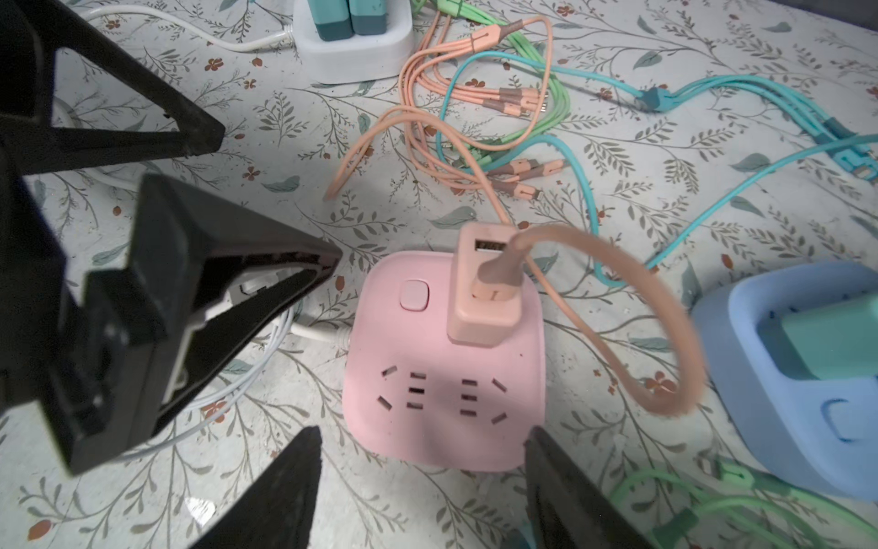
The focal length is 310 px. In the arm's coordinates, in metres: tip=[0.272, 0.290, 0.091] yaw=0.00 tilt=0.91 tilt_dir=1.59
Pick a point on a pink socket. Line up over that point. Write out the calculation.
Pink socket: pixel (428, 442)
Spot straight below the gripper: (421, 437)
Offset right in the image ~ 0.003 m
Offset up in the image ~ -0.002 m
Image right, in the arm's axes = (cos(yaw), sin(yaw)) = (cos(0.00), sin(0.00)) = (1.000, 0.000)
Image up, in the arm's axes = (-sin(yaw), cos(yaw)) = (0.000, 1.000)
Move = offset right * image right + offset up * image up = 0.003 * (1.000, 0.000) + (-0.002) * (0.000, 1.000) = (0.003, -0.002) m
Goal = tip + move = (0.272, 0.290) + (0.003, -0.002) = (0.275, 0.288) m
Length of the move = sqrt(0.003**2 + (-0.002)**2) = 0.004 m
Lined up before the move (within 0.02 m)? 0.004 < 0.02, so yes
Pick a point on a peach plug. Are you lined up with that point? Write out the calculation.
Peach plug: pixel (483, 304)
Spot straight below the gripper: (421, 437)
Offset right in the image ~ 0.024 m
Offset up in the image ~ 0.042 m
Image right, in the arm's axes = (cos(yaw), sin(yaw)) = (cos(0.00), sin(0.00)) = (1.000, 0.000)
Image up, in the arm's axes = (-sin(yaw), cos(yaw)) = (0.000, 1.000)
Move = offset right * image right + offset up * image up = 0.024 * (1.000, 0.000) + 0.042 * (0.000, 1.000) = (0.024, 0.042) m
Goal = tip + move = (0.272, 0.290) + (0.024, 0.042) = (0.296, 0.332) m
Length of the move = sqrt(0.024**2 + 0.042**2) = 0.048 m
Lined up (within 0.02 m)? 0.048 >= 0.02, so no
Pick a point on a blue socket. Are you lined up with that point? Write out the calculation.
Blue socket: pixel (769, 428)
Spot straight below the gripper: (421, 437)
Offset right in the image ~ 0.167 m
Offset up in the image ~ 0.003 m
Image right, in the arm's axes = (cos(yaw), sin(yaw)) = (cos(0.00), sin(0.00)) = (1.000, 0.000)
Image up, in the arm's axes = (-sin(yaw), cos(yaw)) = (0.000, 1.000)
Move = offset right * image right + offset up * image up = 0.167 * (1.000, 0.000) + 0.003 * (0.000, 1.000) = (0.167, 0.003) m
Goal = tip + move = (0.272, 0.290) + (0.167, 0.003) = (0.439, 0.293) m
Length of the move = sqrt(0.167**2 + 0.003**2) = 0.167 m
Lined up (within 0.02 m)? 0.167 >= 0.02, so no
